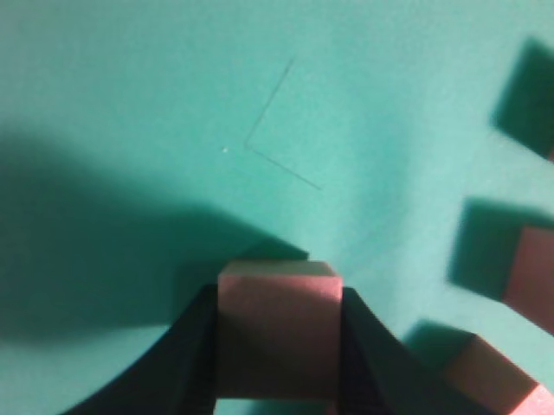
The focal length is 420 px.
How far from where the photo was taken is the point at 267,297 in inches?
4.10

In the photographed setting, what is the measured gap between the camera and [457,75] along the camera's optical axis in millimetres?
134

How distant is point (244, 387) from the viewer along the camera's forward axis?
105 millimetres

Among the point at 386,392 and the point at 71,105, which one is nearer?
the point at 386,392

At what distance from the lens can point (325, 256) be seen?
13.7 cm

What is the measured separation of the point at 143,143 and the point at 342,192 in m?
0.06

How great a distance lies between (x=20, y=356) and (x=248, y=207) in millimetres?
81

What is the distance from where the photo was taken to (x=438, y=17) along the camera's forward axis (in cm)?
13.0

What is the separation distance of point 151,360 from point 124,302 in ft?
0.18

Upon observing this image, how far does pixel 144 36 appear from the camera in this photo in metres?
0.12

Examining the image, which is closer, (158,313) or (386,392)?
(386,392)

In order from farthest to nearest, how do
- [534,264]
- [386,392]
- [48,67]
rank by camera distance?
[534,264]
[48,67]
[386,392]

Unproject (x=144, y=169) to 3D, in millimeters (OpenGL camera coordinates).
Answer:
(-39, 7, -123)

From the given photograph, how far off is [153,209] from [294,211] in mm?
43

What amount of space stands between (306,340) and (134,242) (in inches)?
2.29

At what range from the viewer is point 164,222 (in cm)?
12.7

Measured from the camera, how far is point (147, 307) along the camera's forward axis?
0.428 ft

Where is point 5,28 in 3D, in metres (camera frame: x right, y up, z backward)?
(-0.072, 0.043, -0.112)

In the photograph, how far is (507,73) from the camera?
0.449 feet

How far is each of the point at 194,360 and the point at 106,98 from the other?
75 millimetres

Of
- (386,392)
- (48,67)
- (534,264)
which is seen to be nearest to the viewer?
(386,392)

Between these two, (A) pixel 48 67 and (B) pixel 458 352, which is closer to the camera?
(A) pixel 48 67

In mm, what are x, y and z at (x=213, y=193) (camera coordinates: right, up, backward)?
(-20, 0, -128)
